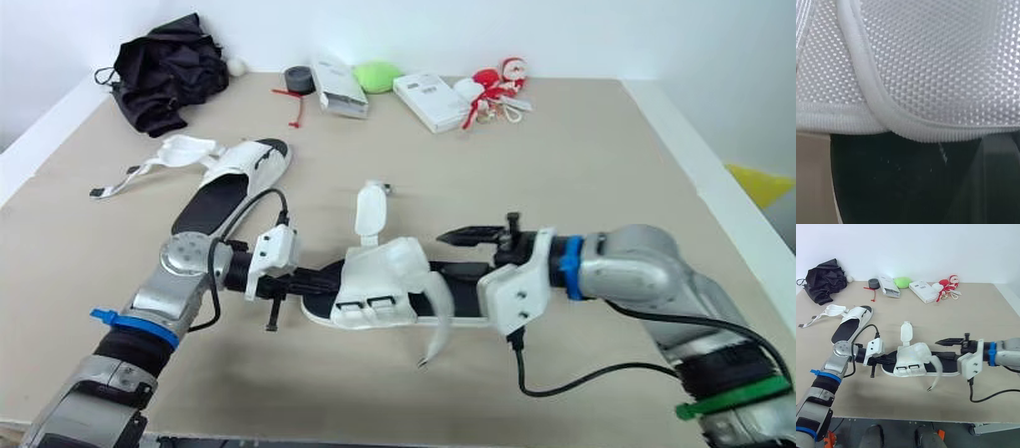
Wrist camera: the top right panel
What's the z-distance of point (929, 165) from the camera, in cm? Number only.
9.9
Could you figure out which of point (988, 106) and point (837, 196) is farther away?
point (837, 196)
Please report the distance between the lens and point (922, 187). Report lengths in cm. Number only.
9.9
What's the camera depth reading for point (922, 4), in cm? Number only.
10.9
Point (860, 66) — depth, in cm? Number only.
11.0
